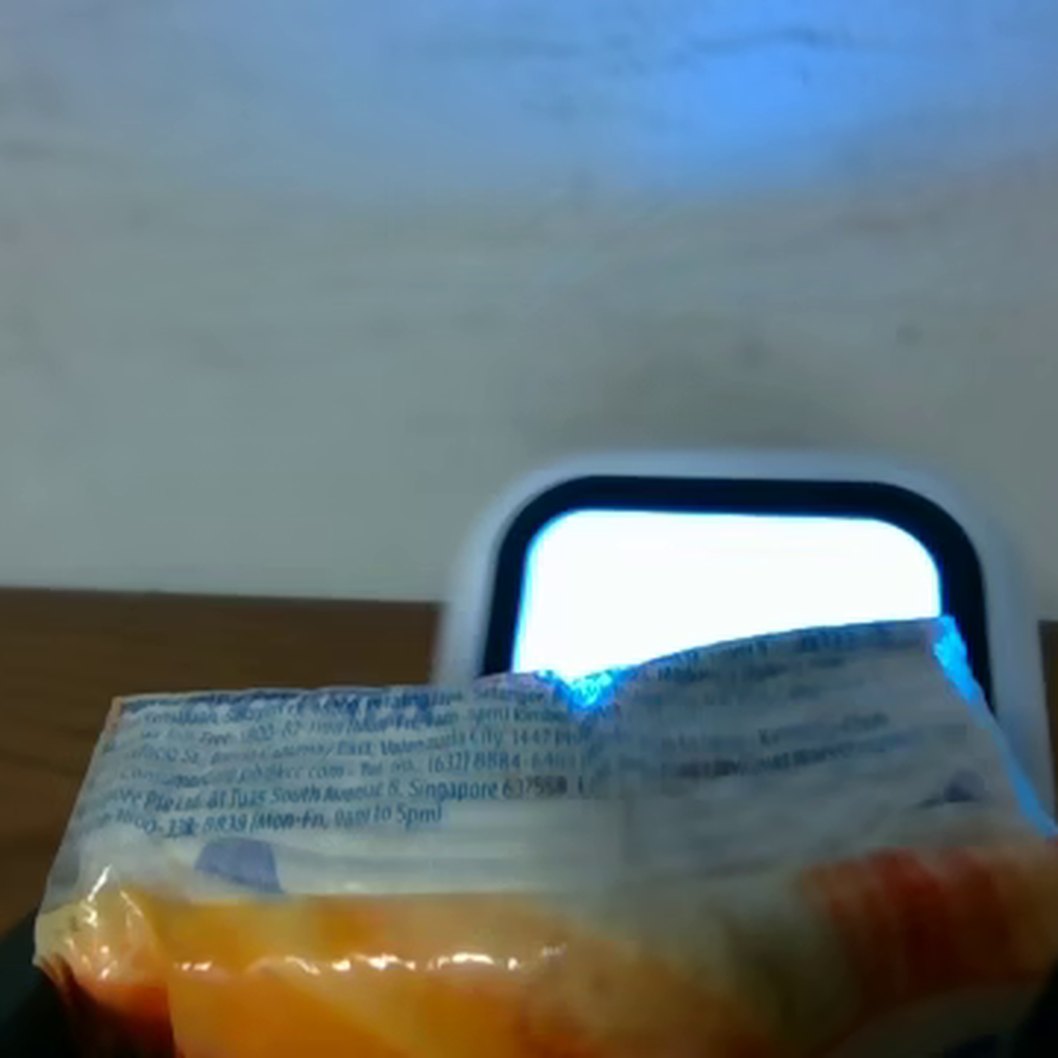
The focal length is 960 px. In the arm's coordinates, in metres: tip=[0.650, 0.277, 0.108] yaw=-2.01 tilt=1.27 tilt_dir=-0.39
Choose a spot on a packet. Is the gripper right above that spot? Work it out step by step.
Packet: pixel (712, 853)
Where the gripper would land: (509, 875)
Error right in the image ≈ 0.018 m
Error up in the image ≈ -0.016 m, ignoring height (the point only appears above the landing spot because of the viewpoint)
Image right, in the arm's axes = (cos(yaw), sin(yaw)) = (cos(-2.01), sin(-2.01)) = (-0.425, -0.905)
Image up, in the arm's axes = (-sin(yaw), cos(yaw)) = (0.905, -0.425)
Move = error right × image right + error up × image up = 0.018 × (-0.425, -0.905) + (-0.016) × (0.905, -0.425) = (-0.022, -0.009) m
Goal = tip + move = (0.650, 0.277) + (-0.022, -0.009) = (0.628, 0.268) m
Length of the move = √((-0.022)² + (-0.009)²) = 0.024 m
Lined up (within 0.02 m)? 0.024 ≥ 0.02, so no
